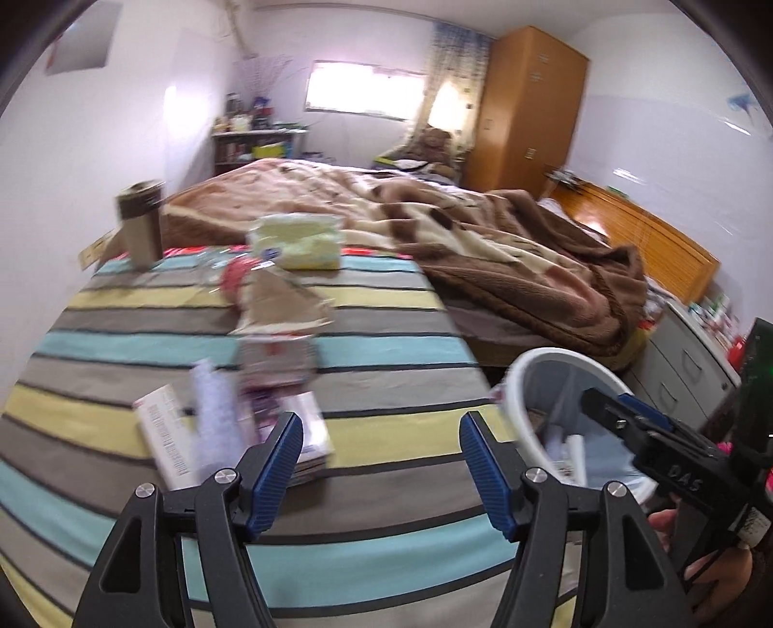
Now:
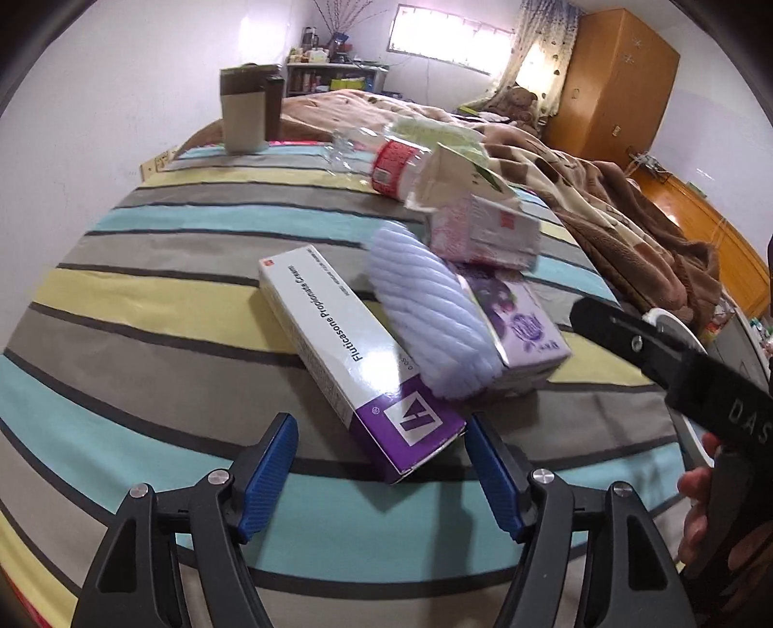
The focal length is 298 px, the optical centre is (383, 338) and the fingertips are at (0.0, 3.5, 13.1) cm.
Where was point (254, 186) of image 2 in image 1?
[143, 312]
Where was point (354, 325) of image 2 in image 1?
[181, 449]
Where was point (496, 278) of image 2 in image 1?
[272, 397]
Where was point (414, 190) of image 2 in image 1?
[250, 307]
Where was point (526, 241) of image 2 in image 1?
[296, 360]
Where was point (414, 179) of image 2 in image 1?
[248, 297]
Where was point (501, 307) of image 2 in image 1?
[269, 423]
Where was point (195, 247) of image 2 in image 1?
[104, 376]
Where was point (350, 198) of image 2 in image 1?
[209, 318]
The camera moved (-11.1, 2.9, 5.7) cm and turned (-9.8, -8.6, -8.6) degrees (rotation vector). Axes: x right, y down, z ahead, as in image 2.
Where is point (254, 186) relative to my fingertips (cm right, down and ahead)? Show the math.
Match in image 1: (143, 312)
Lens distortion: too large to triangulate
Depth ≈ 25.1 cm
Right of the camera ≈ -13.0 cm
Down from the camera ≈ -15.3 cm
From the fingertips = (right, down, depth) - fingertips = (-13.0, -15.3, 25.1) - (0.0, 3.5, 13.1) = (-13.0, -18.8, 12.0) cm
Would closing now pinch that exact spot? no
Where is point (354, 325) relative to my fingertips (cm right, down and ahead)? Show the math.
Match in image 1: (181, 449)
Lens distortion: too large to triangulate
Depth ≈ 13.4 cm
Right of the camera = (x - centre x) * depth / focal length = (354 - 383) * 13.4 / 298 = -1.3 cm
Down from the camera = (y - centre y) * depth / focal length = (325 - 338) * 13.4 / 298 = -0.6 cm
From the fingertips = (right, down, depth) - fingertips = (-1.3, -0.6, 13.4) - (0.0, 3.5, 13.1) = (-1.3, -4.1, 0.3) cm
Would closing now pinch that exact spot? no
